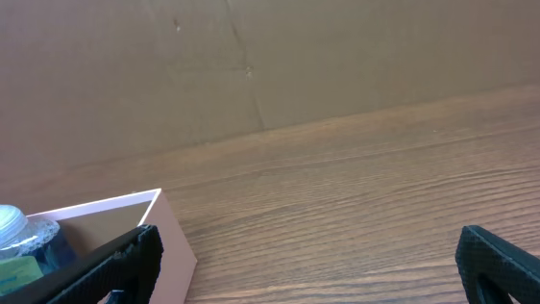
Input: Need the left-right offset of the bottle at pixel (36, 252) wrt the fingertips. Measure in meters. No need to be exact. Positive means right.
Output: -0.24
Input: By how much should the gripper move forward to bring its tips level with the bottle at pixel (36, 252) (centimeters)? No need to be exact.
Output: 13
